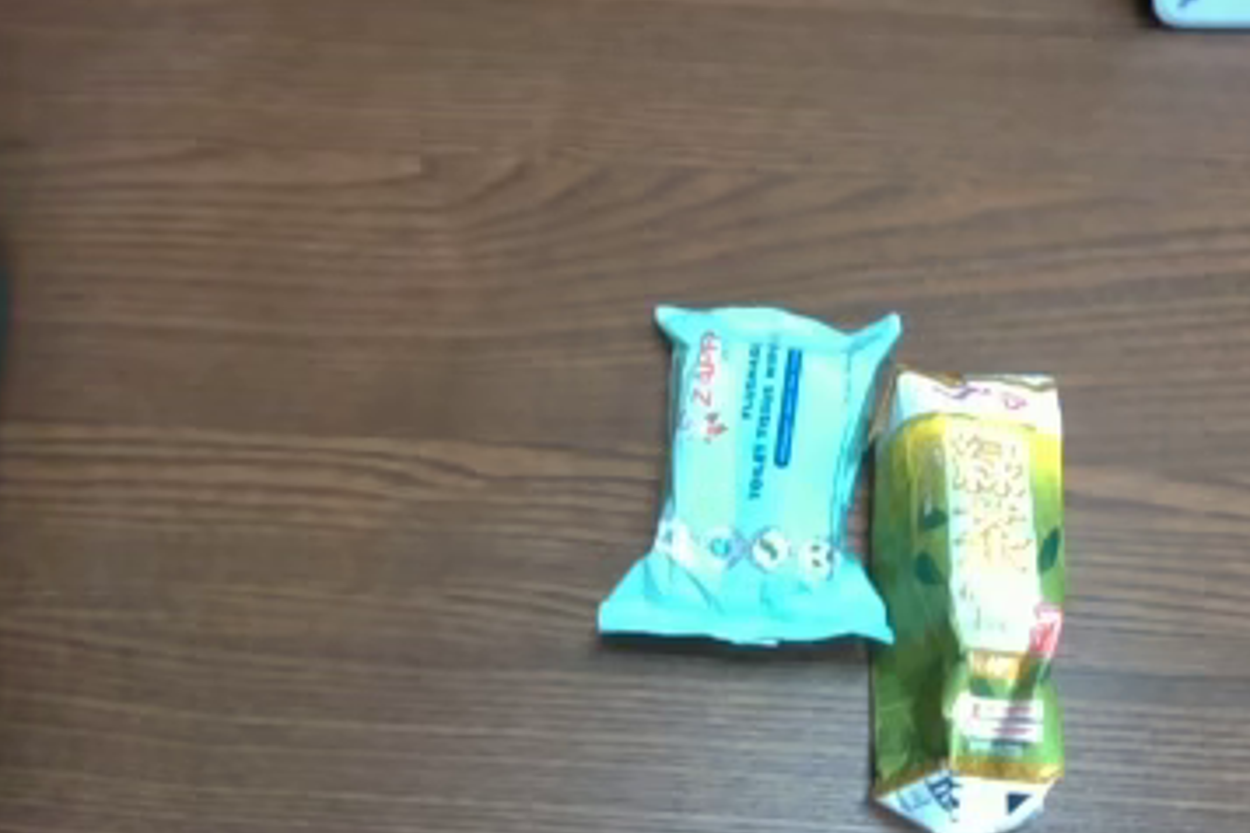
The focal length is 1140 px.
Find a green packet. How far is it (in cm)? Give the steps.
Location: (971, 547)
Edges: (891, 612), (1062, 612)
Apparent size = 1062 - 891 = 171 px
Physical size ≈ 5.1 cm
Depth = focal length · physical size / apparent size = 1140 · 5.1 / 171 = 34.0 cm
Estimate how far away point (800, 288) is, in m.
0.414
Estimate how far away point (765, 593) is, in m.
0.338
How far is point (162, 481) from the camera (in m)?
0.375
